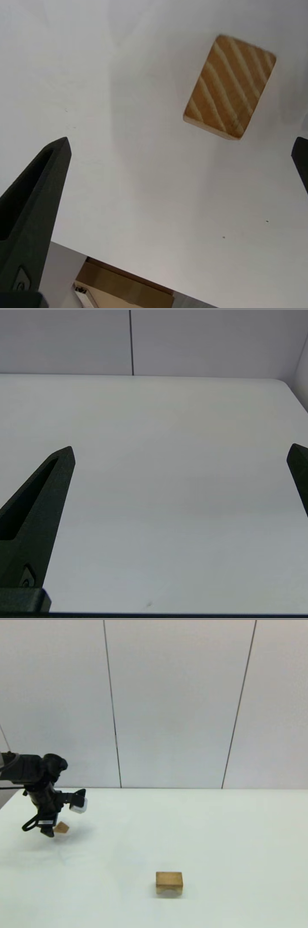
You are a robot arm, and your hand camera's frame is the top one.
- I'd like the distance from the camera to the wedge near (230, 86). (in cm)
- 11.5 cm
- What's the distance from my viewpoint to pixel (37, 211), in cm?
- 8.8 cm
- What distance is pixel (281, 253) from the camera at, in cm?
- 20.3 cm
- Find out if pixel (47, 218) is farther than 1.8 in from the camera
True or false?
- true
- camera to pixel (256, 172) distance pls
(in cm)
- 16.0 cm
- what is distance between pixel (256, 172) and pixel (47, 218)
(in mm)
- 112 mm
